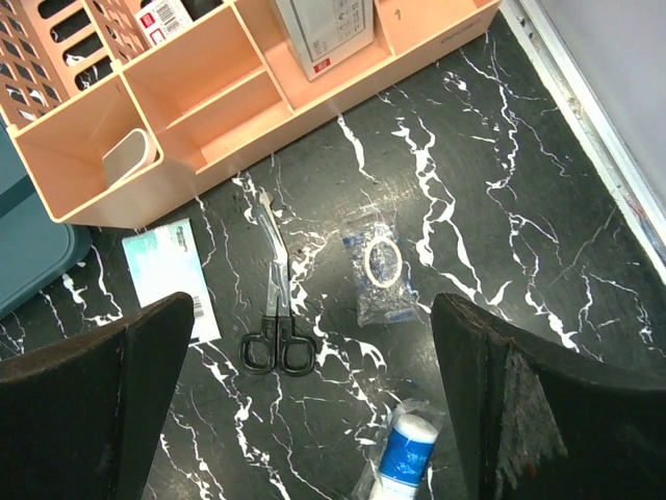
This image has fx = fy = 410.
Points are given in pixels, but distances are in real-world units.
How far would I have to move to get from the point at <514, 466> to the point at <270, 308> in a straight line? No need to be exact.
about 256 millimetres
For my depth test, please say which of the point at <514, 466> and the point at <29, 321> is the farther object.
the point at <29, 321>
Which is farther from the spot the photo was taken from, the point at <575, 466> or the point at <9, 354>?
the point at <9, 354>
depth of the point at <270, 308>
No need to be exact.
about 326 millimetres
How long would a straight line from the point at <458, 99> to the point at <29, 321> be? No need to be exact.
about 403 millimetres
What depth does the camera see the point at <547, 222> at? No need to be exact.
about 307 millimetres
